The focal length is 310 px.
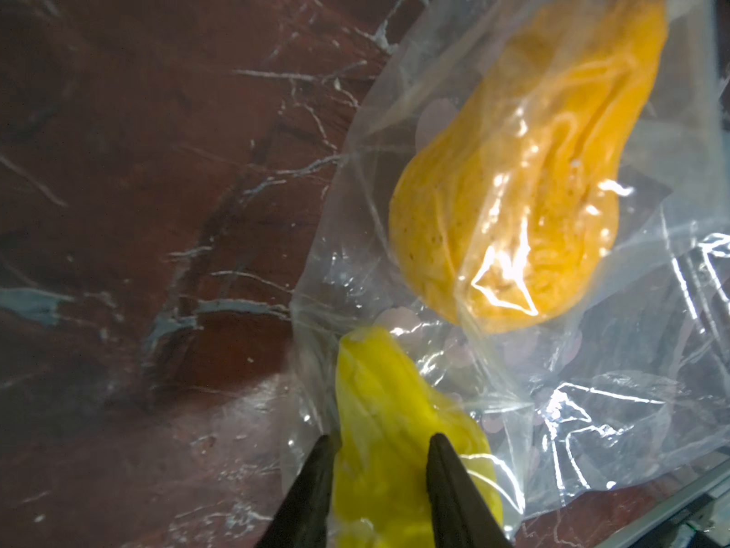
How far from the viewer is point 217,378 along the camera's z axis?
0.11 metres

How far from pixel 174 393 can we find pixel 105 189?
0.205 ft

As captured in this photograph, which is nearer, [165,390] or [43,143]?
[43,143]

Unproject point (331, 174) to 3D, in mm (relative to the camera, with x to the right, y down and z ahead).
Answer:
(-12, -33, 111)

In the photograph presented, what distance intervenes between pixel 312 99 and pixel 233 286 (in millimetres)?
64

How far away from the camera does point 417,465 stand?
3.23 inches

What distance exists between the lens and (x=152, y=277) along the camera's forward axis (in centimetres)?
9.7

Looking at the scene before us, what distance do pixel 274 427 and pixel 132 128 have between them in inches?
4.13

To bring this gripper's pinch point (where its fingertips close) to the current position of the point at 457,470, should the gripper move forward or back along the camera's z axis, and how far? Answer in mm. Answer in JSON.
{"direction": "back", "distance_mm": 19}

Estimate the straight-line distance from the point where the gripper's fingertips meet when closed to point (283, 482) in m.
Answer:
0.06

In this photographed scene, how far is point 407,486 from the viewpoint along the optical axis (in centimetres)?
8.2

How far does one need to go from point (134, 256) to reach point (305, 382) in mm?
70

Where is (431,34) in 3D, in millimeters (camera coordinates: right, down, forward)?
(25, -84, 114)

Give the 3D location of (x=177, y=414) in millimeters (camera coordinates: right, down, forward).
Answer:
(-63, 45, 108)

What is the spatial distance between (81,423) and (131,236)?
56mm

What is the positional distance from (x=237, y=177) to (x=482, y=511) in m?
0.11

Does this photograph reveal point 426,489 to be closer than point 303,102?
Yes

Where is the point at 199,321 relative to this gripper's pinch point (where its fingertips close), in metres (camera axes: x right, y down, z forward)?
(-0.060, -0.035, 0.009)

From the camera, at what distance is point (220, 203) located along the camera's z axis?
10.0 cm

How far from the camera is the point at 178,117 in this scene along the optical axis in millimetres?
91

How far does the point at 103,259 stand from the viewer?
0.301 ft

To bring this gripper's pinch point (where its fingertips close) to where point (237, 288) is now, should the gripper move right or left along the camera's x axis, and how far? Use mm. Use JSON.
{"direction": "left", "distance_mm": 49}

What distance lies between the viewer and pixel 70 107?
0.270ft

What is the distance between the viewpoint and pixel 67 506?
4.01 inches

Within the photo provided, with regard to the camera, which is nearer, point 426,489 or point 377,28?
point 426,489
